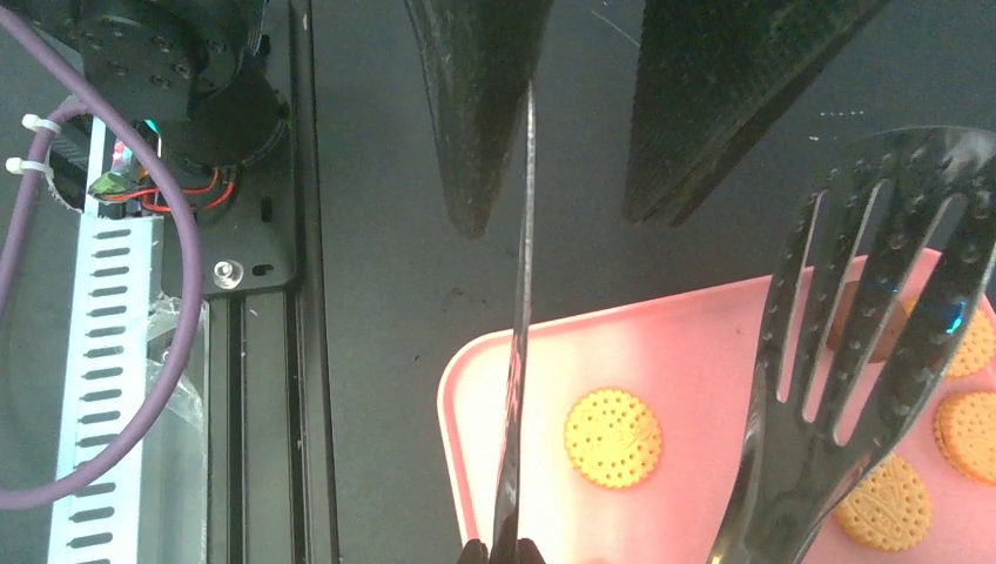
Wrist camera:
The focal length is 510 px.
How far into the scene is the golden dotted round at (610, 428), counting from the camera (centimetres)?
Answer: 24.9 centimetres or so.
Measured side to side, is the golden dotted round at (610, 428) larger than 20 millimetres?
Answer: Yes
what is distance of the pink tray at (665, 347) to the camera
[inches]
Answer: Somewhere near 10.7 inches.
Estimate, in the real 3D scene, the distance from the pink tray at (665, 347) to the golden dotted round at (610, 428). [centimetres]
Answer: Roughly 5.5 centimetres.
